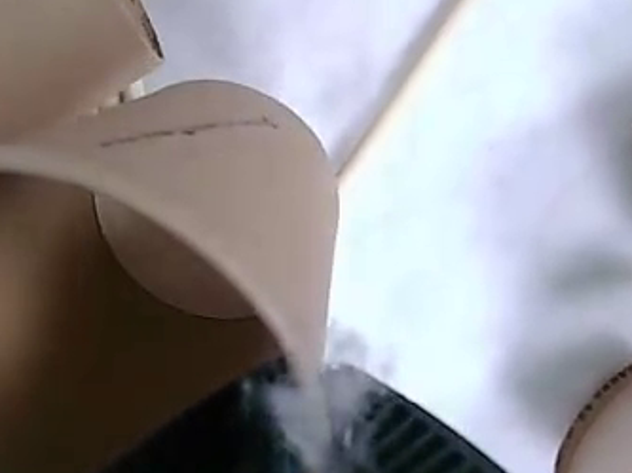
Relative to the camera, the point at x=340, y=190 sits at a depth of 9 inches.
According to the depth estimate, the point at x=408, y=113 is 9 inches from the camera.
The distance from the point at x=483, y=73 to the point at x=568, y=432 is 4 inches.
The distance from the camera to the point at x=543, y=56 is 9 inches.
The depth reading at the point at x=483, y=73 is 9 inches.
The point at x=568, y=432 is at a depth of 10 inches.
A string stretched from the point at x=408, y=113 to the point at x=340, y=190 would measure 1 inch.
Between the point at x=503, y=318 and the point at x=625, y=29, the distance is 3 inches.
